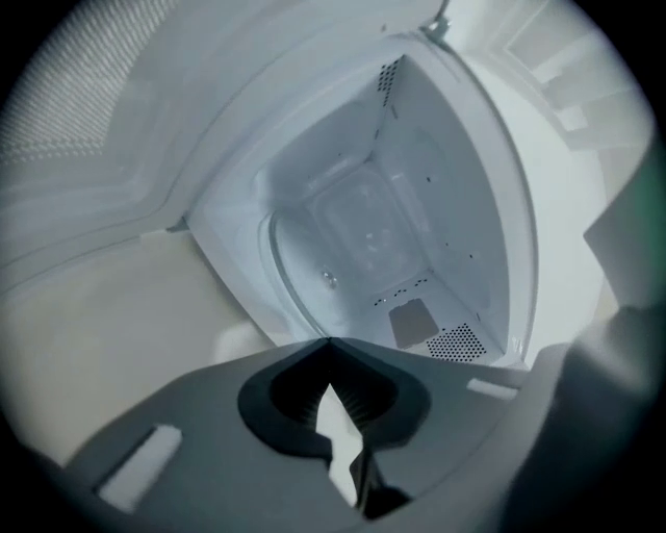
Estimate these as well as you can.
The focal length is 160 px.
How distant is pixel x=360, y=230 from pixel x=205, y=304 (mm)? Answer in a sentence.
Taking depth into account, pixel x=205, y=304 and pixel x=360, y=230 are 308 mm apart.

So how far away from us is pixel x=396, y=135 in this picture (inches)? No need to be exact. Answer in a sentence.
Pixel x=396, y=135 appears at a camera distance of 6 in.

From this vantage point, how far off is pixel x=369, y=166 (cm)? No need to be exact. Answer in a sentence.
From where the picture was taken, pixel x=369, y=166 is about 28 cm away.

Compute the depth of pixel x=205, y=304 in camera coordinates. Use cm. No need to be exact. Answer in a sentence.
From the lens, pixel x=205, y=304 is about 12 cm away.

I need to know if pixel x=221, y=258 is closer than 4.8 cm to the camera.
no

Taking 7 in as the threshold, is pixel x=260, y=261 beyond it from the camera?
no

